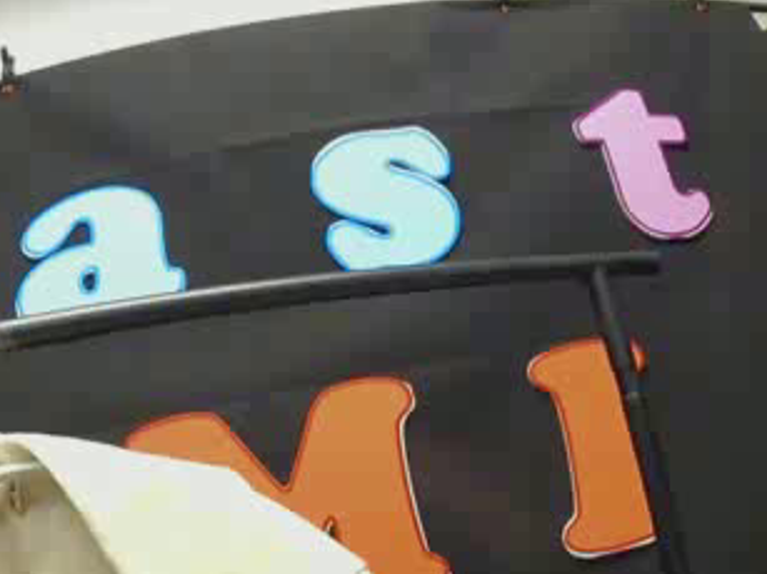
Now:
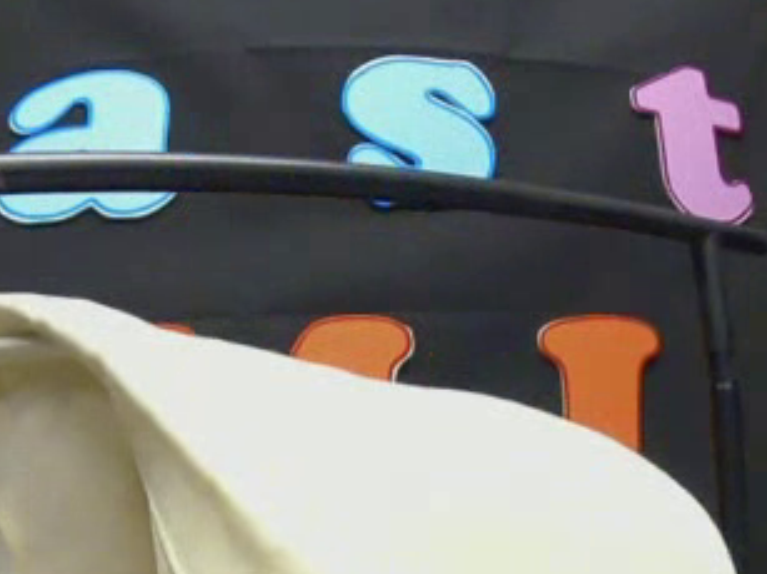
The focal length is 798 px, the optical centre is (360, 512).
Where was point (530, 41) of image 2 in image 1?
[472, 93]
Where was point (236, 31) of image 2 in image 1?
[205, 133]
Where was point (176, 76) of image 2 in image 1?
[160, 184]
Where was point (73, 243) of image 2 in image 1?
[97, 355]
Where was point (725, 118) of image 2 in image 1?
[669, 132]
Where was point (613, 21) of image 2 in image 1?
[547, 58]
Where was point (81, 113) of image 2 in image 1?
[84, 232]
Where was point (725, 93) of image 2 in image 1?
[665, 107]
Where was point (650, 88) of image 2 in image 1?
[592, 118]
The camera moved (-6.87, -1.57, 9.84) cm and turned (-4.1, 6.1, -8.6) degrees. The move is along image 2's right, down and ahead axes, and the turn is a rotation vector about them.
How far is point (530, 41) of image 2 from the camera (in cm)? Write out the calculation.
In image 1: (472, 93)
Lens distortion: too large to triangulate
Depth ≈ 91.7 cm
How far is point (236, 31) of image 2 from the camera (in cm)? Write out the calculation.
In image 1: (205, 133)
Lens distortion: too large to triangulate
Depth ≈ 86.0 cm
